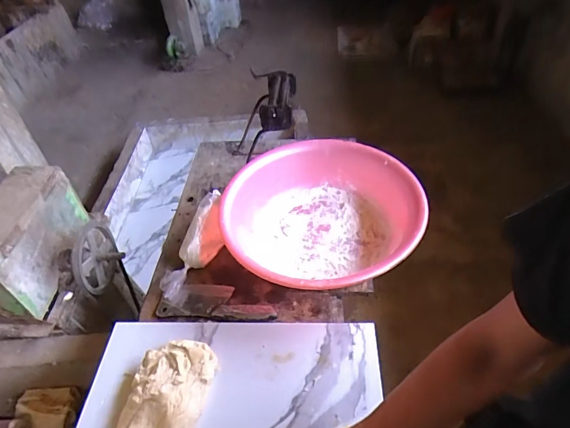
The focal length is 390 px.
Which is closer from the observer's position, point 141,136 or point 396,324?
point 396,324

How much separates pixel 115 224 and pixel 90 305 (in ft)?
3.650

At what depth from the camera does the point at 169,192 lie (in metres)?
2.357

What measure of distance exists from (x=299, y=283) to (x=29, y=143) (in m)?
1.722

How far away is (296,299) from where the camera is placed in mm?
793

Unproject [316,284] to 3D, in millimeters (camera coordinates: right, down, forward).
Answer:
(54, 121, 683)

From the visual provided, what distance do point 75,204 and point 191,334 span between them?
65.3cm

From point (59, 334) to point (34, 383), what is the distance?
5.71 inches

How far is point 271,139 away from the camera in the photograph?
1172 millimetres

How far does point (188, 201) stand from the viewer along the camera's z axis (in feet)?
3.392

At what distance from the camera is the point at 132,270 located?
1.940 m

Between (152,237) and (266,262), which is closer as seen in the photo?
(266,262)

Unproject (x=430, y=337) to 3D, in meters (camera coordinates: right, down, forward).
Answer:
(0.604, 0.512, 1.653)

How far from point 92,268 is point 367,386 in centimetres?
81.4

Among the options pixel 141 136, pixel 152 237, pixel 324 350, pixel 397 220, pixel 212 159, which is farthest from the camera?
pixel 141 136

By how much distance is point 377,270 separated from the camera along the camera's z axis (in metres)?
0.679

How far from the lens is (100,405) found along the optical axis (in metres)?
0.683

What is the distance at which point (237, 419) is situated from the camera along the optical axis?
25.16 inches

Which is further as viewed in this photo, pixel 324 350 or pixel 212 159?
pixel 212 159

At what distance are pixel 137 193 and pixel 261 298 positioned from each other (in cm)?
176.0

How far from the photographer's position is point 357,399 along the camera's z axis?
2.101 feet

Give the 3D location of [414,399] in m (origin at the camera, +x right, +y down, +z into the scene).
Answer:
(0.147, 0.210, 0.456)

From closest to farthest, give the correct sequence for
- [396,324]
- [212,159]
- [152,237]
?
[212,159], [396,324], [152,237]
